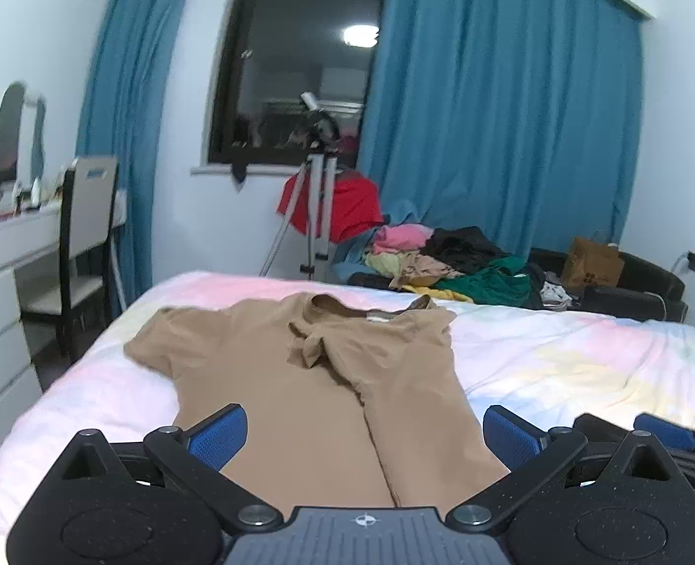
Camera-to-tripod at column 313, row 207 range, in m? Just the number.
1.222
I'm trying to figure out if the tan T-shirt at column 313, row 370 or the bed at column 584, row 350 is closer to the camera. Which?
tan T-shirt
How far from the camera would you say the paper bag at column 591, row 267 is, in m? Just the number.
1.548
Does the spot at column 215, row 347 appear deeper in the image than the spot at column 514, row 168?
No.
